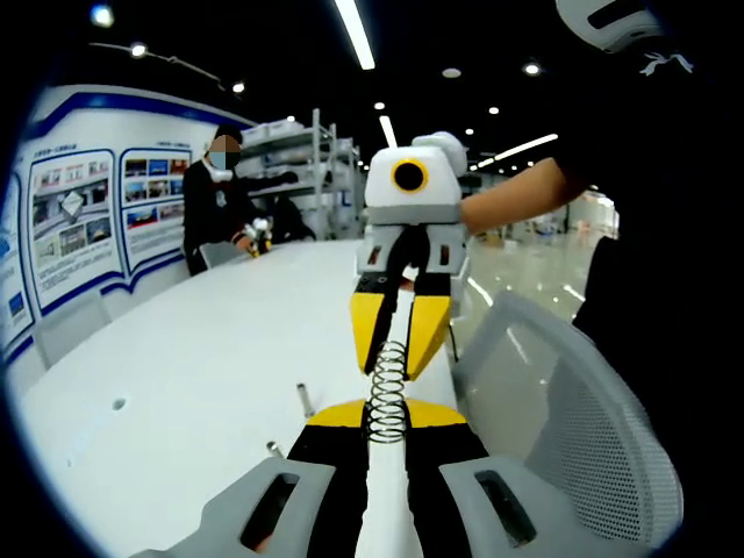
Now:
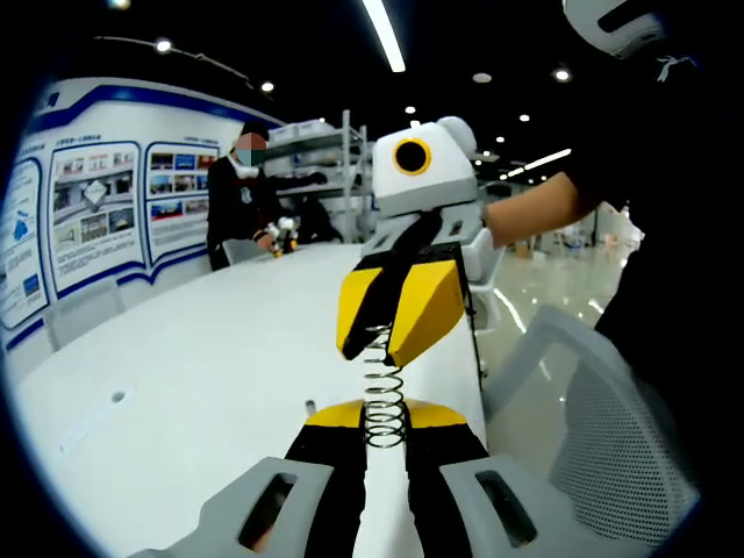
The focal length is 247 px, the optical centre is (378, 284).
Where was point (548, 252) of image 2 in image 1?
[519, 240]
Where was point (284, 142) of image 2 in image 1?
[255, 143]
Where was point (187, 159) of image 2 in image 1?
[160, 165]
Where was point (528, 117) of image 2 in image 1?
[497, 110]
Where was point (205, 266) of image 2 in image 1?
[182, 271]
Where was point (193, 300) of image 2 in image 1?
[177, 305]
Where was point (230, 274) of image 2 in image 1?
[211, 278]
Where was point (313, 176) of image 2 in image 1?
[284, 175]
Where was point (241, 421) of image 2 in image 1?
[239, 411]
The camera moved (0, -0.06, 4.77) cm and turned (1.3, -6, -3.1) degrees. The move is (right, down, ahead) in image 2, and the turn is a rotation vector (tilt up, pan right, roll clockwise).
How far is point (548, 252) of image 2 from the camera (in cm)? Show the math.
In image 1: (519, 240)
Lens distortion: too large to triangulate
Estimated depth ≈ 482.5 cm
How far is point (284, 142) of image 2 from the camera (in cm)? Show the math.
In image 1: (255, 143)
Lens distortion: too large to triangulate
Estimated depth ≈ 224.6 cm
